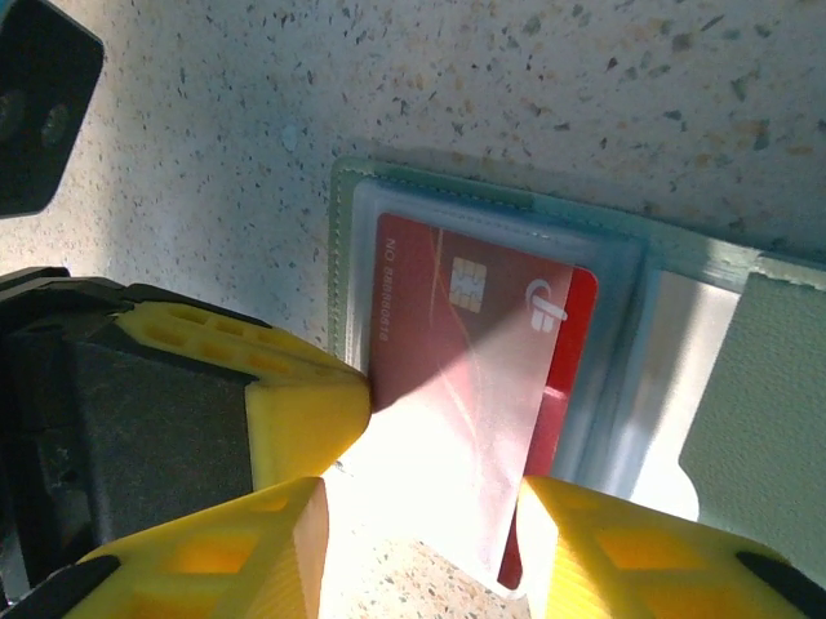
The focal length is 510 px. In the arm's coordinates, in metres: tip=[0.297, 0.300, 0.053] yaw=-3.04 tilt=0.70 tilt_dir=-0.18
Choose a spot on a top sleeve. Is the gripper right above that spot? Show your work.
Top sleeve: pixel (452, 335)
Spot straight below the gripper: (504, 437)
Gap right in the image: about -0.014 m
Gap up in the image: about 0.023 m
Image right, in the arm's axes = (cos(yaw), sin(yaw)) = (cos(-3.04), sin(-3.04)) = (-0.995, -0.101)
Image up, in the arm's axes = (-sin(yaw), cos(yaw)) = (0.101, -0.995)
Move = gap right * image right + gap up * image up = -0.014 * (-0.995, -0.101) + 0.023 * (0.101, -0.995) = (0.016, -0.021) m
New position = tip + move = (0.297, 0.300) + (0.016, -0.021) = (0.313, 0.279) m
Length of the move = sqrt(0.016^2 + (-0.021)^2) = 0.026 m
Lined up (within 0.02 m)? 0.026 >= 0.02, so no
